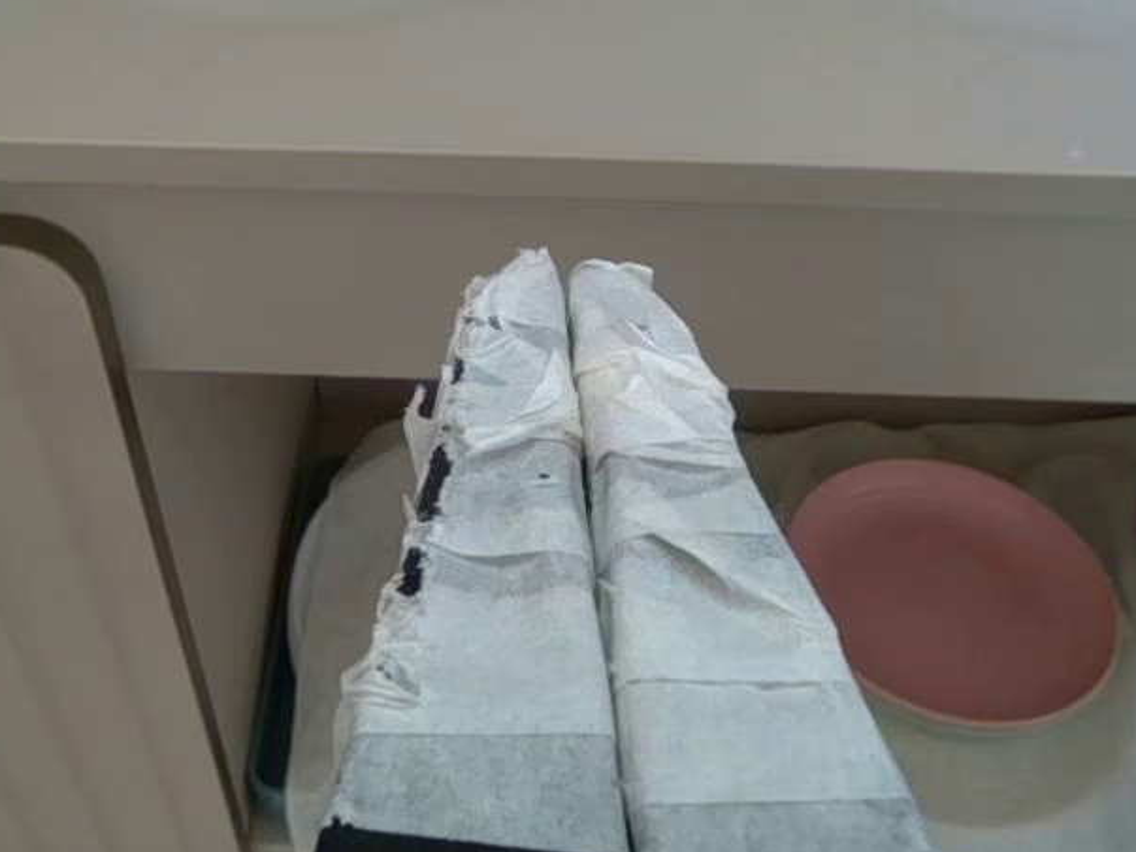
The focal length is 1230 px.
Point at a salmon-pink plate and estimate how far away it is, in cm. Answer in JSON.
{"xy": [957, 575], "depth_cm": 75.6}
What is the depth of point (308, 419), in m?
0.85
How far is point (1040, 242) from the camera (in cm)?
37.8
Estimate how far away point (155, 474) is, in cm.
47.3
